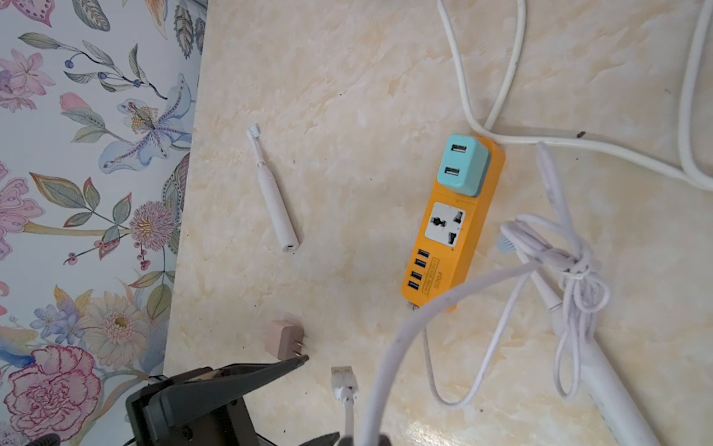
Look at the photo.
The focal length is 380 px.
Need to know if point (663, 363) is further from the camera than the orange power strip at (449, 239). No
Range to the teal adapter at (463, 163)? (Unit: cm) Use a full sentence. The range from the camera to the teal adapter at (463, 163) is 30.7cm.
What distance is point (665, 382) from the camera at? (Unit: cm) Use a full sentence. The distance between the camera and point (665, 382) comes out to 26.4cm.
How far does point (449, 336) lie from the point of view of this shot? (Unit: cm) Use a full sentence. The z-distance from the camera to point (449, 336) is 37.0cm.
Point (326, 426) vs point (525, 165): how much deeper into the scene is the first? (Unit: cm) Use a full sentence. Relative to point (525, 165), point (326, 426) is further back by 10.0cm.
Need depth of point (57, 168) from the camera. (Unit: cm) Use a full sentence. Measured from the camera, point (57, 168) is 64.2cm away.
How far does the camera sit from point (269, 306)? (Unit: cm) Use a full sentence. The distance between the lens and point (269, 306) is 54.3cm.
